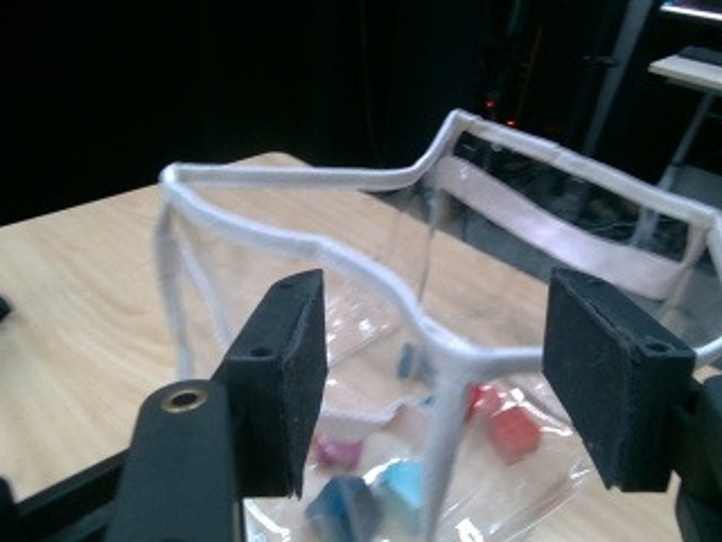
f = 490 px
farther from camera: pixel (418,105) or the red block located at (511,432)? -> pixel (418,105)
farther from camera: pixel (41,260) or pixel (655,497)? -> pixel (41,260)
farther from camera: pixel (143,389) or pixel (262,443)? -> pixel (143,389)
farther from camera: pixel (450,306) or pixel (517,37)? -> pixel (517,37)
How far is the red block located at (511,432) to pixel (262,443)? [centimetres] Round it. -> 34 cm
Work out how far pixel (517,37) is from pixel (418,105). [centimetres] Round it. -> 59 cm
